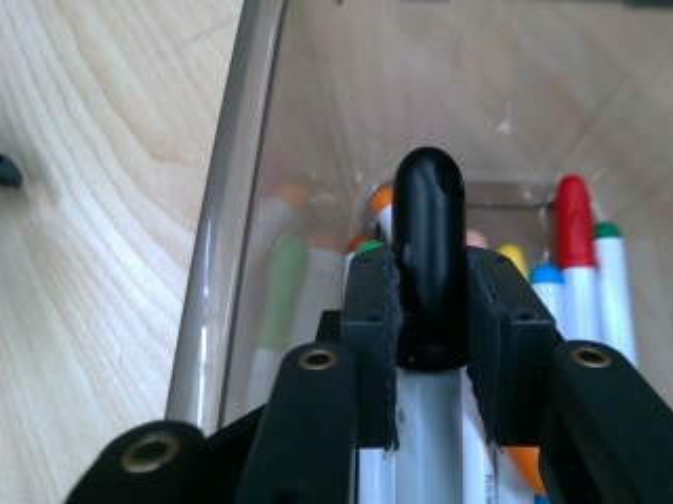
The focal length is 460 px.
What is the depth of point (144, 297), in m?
0.215
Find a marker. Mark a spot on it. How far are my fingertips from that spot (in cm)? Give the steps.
Where the fingertips would meet: at (426, 279), depth ~ 11.2 cm
Marker: at (575, 234), depth ~ 20.7 cm
Forward = object depth - fingertip depth = 20.7 - 11.2 = 9.5 cm
Right of the fingertips ~ 7.5 cm
Down from the fingertips ~ -1.5 cm
Total distance = sqrt(forward**2 + right**2 + down**2) = sqrt(9.5**2 + 7.5**2 + (-1.5)**2) = 12.2 cm
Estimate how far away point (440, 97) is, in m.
0.195
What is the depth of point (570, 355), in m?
0.070
